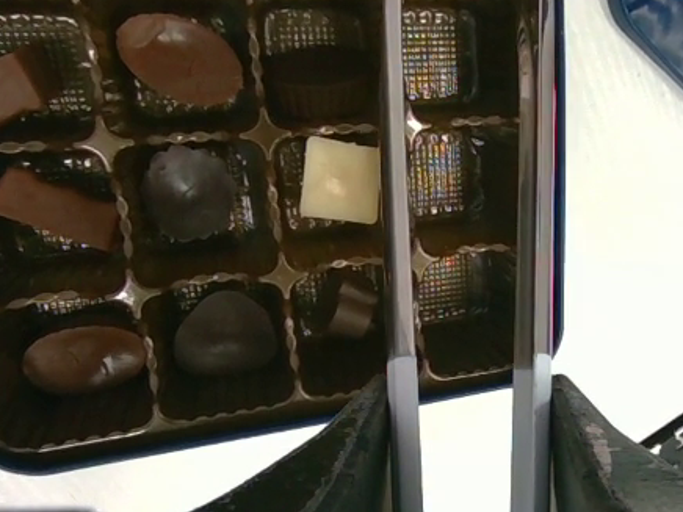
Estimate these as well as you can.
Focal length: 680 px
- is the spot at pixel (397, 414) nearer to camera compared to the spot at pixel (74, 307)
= Yes.
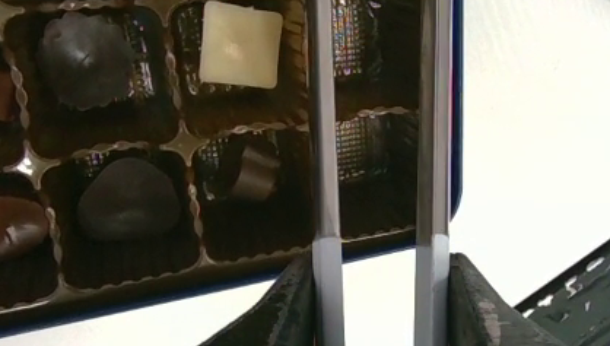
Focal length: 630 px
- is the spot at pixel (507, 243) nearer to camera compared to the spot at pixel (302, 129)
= No.
